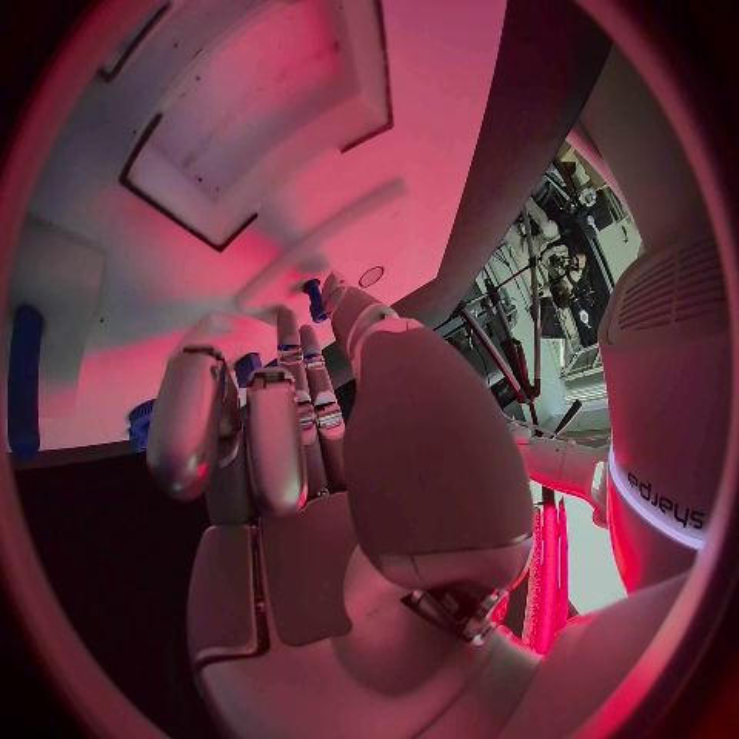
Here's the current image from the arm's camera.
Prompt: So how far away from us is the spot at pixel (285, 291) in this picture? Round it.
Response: Approximately 5 in.

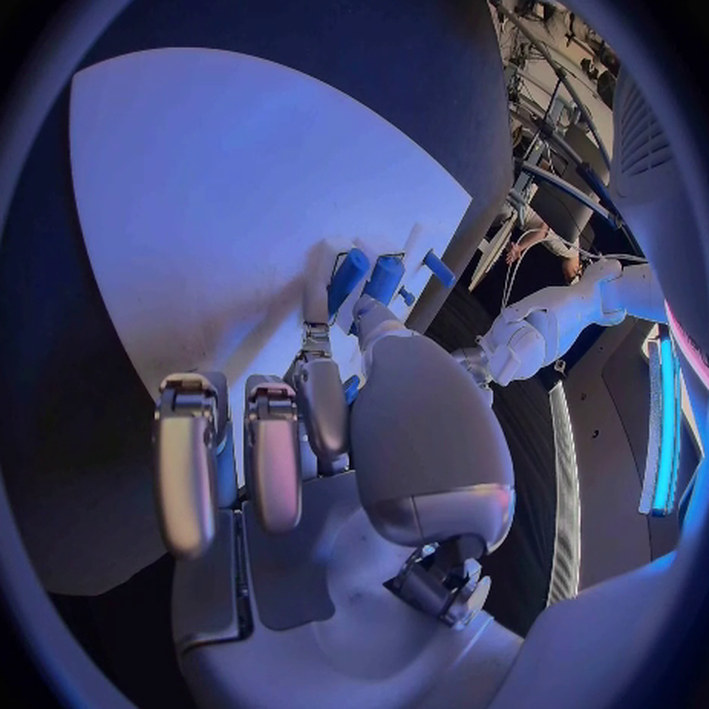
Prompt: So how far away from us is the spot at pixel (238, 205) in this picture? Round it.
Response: Approximately 3 in.

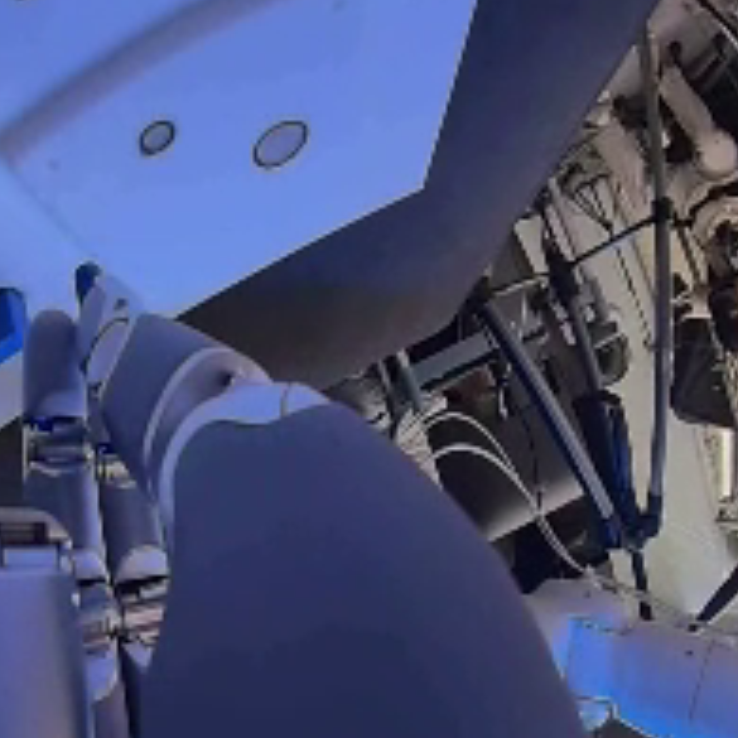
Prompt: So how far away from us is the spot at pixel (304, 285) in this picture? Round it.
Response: Approximately 13 in.

